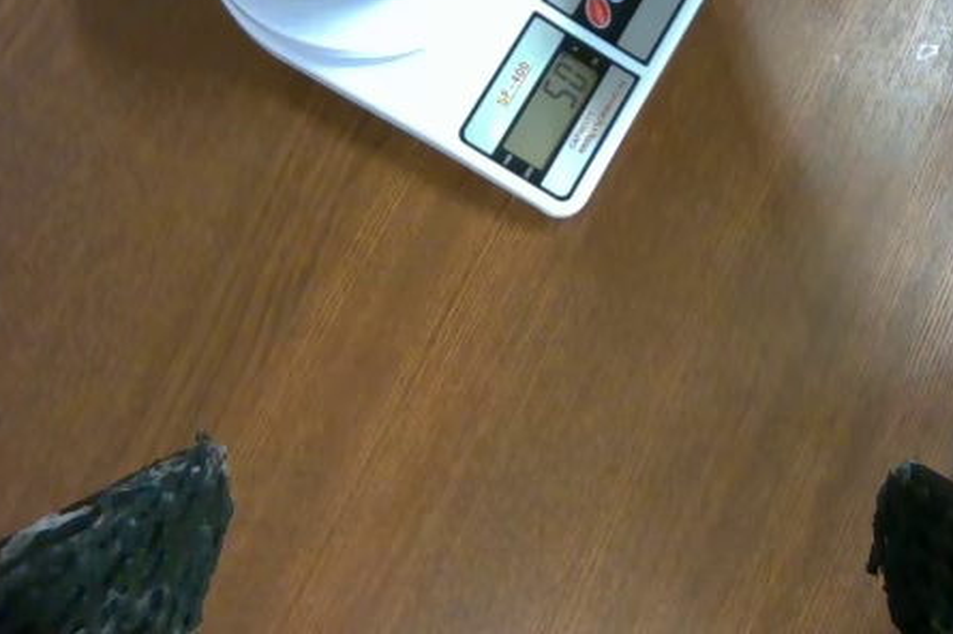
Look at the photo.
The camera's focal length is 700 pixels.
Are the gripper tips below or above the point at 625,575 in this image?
Above
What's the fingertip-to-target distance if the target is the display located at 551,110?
Around 231 mm
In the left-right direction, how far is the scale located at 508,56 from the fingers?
Left: 24 mm
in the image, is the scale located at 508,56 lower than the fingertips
No
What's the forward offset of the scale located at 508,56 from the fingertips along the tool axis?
Around 240 mm
